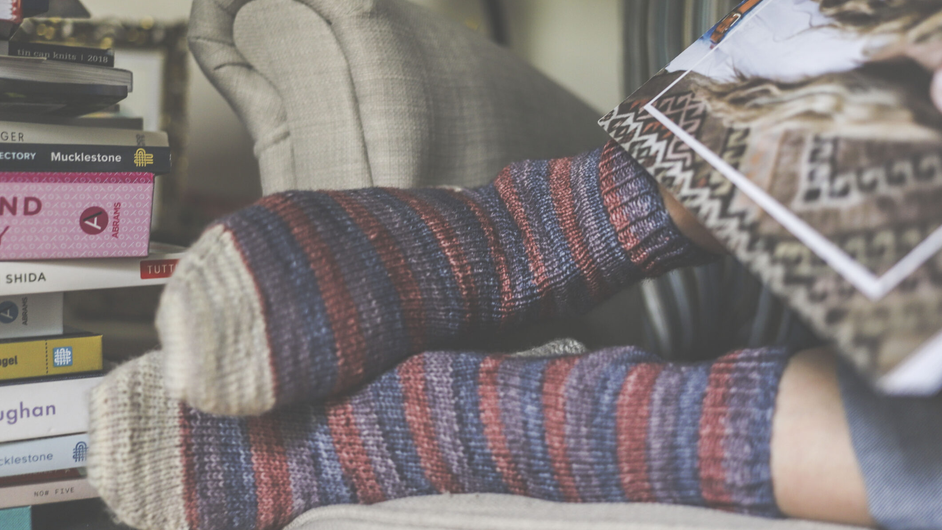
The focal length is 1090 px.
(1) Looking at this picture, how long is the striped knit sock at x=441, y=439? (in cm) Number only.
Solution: 30.0
